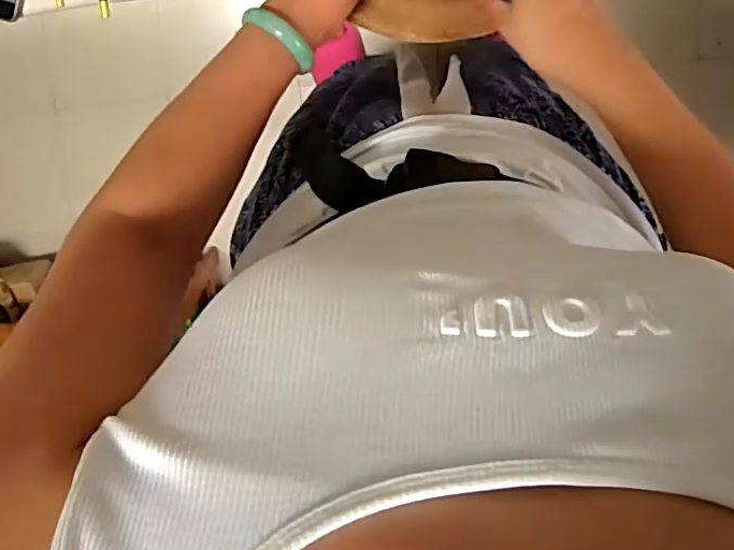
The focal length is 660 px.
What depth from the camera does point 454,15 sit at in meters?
0.506

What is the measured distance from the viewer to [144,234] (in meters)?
0.363

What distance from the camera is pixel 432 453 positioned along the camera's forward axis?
0.189m

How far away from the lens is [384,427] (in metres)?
0.196

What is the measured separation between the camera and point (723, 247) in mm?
355

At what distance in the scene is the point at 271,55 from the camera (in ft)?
1.466

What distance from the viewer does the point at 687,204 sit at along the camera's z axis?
0.369 m

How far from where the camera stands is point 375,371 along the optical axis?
211 millimetres
